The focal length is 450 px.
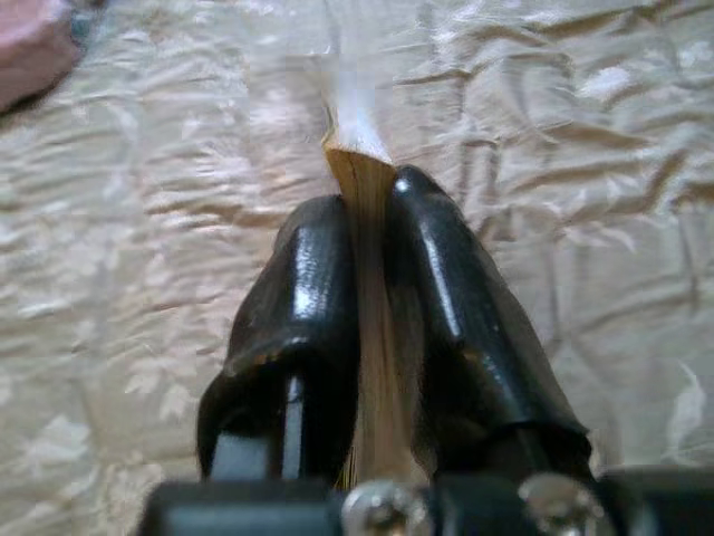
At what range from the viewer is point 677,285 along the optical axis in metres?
0.398

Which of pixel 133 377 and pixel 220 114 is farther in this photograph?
pixel 220 114

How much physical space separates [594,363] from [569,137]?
26.3cm

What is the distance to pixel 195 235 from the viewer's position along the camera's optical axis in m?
0.476

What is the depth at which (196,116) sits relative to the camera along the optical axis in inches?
22.68

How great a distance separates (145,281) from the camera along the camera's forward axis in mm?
449

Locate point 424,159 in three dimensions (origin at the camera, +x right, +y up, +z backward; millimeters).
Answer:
(81, 118, -504)

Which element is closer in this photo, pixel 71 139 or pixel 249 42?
pixel 71 139

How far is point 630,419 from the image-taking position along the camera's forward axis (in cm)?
34.7

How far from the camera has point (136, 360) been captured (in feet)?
1.332

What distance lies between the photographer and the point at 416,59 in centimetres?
59.6

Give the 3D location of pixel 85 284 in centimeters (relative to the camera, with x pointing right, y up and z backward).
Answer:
(-27.2, -2.1, -45.2)

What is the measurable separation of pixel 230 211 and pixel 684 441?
0.459 meters

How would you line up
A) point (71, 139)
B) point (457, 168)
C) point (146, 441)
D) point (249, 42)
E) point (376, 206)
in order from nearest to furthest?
point (376, 206) < point (146, 441) < point (457, 168) < point (71, 139) < point (249, 42)

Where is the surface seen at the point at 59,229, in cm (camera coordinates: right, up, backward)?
(-32.4, 3.8, -49.2)

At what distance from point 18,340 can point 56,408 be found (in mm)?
88

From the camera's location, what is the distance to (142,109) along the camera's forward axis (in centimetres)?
59.2

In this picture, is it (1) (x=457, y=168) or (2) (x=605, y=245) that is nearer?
(2) (x=605, y=245)

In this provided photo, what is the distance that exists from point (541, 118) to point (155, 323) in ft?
1.566

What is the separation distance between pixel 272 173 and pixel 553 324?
33.6cm

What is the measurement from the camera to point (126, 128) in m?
0.573

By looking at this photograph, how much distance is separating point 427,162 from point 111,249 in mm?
356

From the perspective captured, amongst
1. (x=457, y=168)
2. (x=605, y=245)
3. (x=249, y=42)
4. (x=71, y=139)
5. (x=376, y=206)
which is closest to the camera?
(x=376, y=206)
